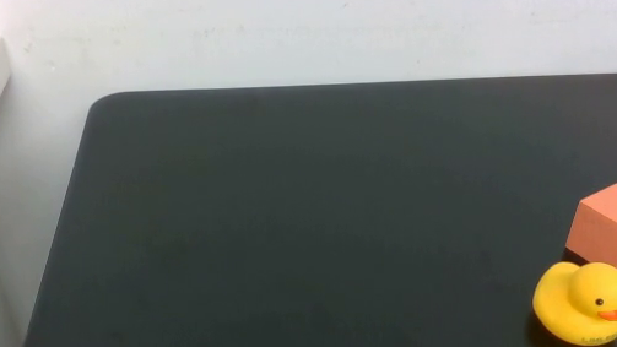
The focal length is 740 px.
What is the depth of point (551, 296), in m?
0.424
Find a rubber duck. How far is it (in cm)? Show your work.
Position in the image: (584, 303)
Opposite edges: (580, 266), (580, 345)
Span in the image = 345 - 266 = 79 px
True span ~ 4.3 cm
Distance = focal length * true span / span in the image = 740 * 4.3 / 79 = 40.3 cm
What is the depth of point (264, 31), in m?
0.643
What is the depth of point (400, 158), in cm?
57.6
